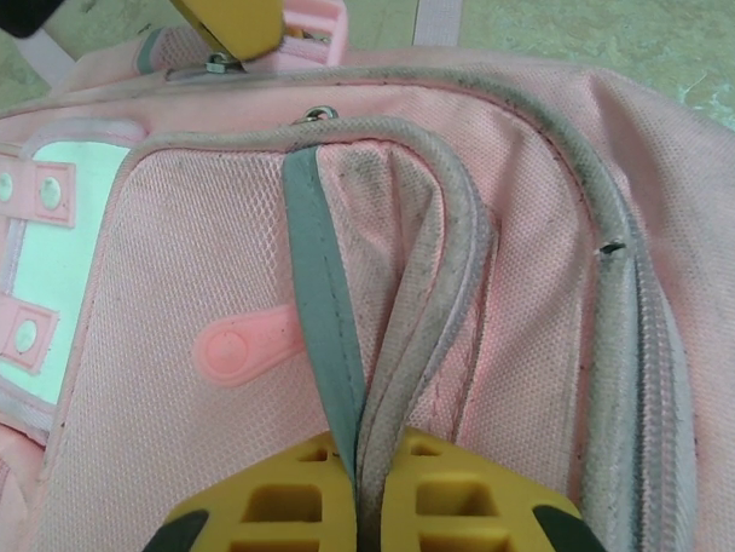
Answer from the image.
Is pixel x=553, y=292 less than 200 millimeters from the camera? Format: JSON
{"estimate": true}
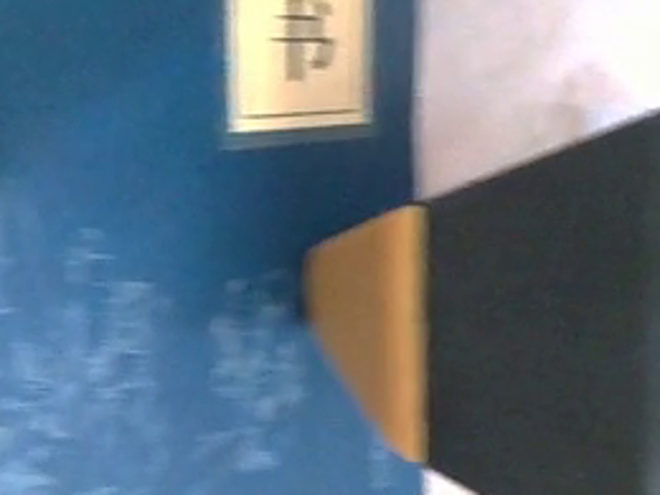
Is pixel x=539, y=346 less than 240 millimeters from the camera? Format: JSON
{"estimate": true}
